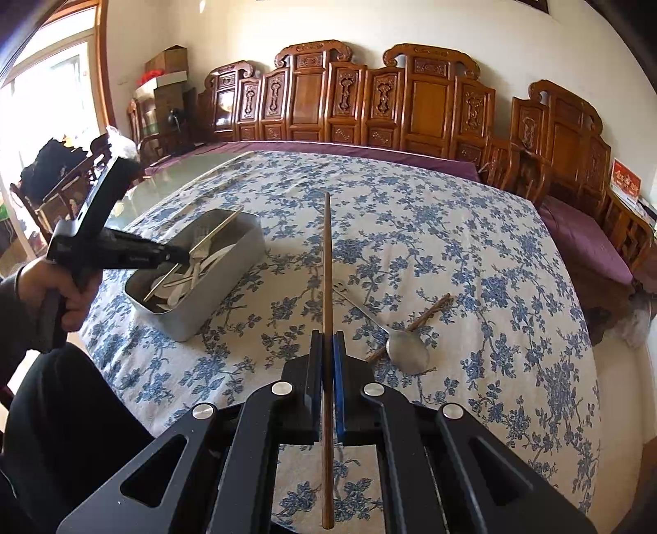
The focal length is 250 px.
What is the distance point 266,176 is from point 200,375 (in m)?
0.54

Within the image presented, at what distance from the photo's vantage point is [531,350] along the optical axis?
23.0 centimetres

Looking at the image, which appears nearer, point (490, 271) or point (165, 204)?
point (490, 271)

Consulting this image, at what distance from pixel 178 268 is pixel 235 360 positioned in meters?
0.19

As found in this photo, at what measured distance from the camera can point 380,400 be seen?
74 mm

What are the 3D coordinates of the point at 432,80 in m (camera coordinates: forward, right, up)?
(0.927, 0.545, 1.013)

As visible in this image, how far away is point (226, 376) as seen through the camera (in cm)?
23.4

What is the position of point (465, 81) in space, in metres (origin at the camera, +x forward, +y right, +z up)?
(0.851, 0.702, 0.992)

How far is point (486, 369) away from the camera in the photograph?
0.22m

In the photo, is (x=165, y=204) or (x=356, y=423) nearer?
(x=356, y=423)

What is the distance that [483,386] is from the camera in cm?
20.9

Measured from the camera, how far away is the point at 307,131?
53.11 inches

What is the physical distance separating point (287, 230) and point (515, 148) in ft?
2.47

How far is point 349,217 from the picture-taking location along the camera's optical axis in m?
0.45

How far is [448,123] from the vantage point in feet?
3.32

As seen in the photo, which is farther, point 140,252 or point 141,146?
point 141,146

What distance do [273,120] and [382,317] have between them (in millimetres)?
1592
